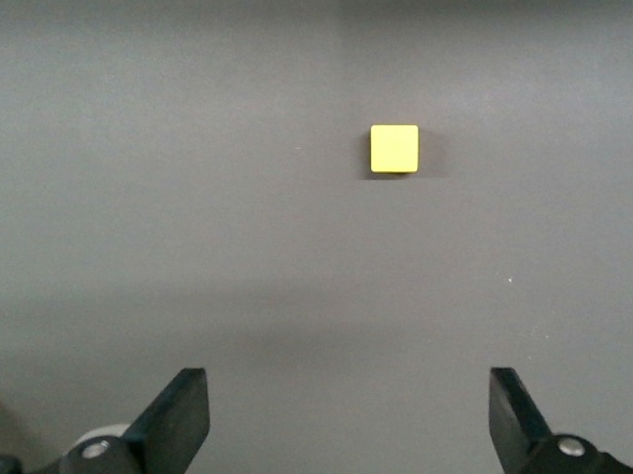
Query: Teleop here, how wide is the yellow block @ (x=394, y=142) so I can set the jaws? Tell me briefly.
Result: 1.9 inches wide.
